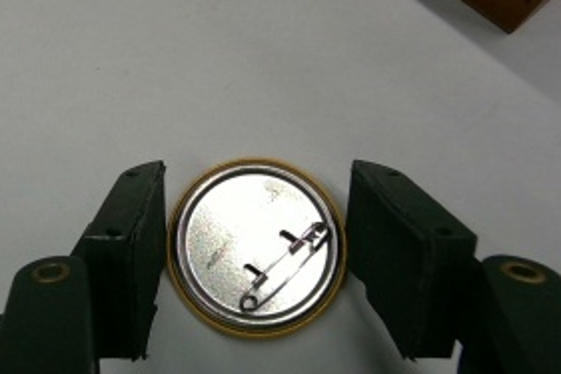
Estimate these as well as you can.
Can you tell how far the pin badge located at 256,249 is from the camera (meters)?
0.090 m.
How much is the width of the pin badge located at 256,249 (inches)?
1.4 in.
